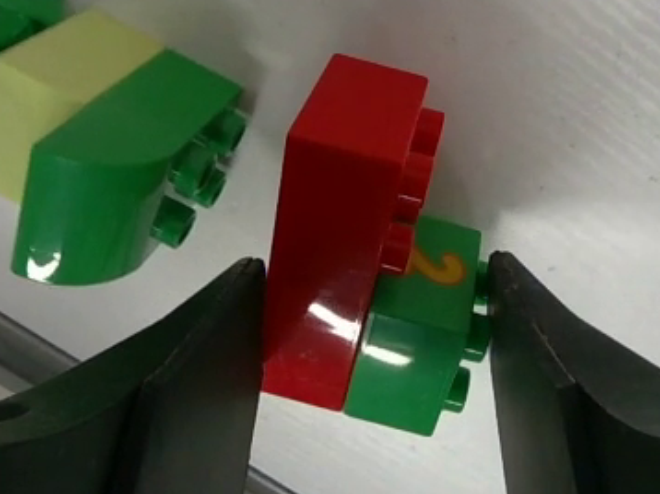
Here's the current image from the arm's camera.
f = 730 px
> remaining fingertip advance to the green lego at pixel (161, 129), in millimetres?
15 millimetres
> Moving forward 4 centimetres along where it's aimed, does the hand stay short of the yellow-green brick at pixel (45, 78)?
No
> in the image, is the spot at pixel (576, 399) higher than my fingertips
No
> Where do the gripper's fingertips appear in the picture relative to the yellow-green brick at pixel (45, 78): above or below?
Below
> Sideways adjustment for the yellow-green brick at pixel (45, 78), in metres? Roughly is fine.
Left 0.06 metres
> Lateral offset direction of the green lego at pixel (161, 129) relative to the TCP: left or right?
Left
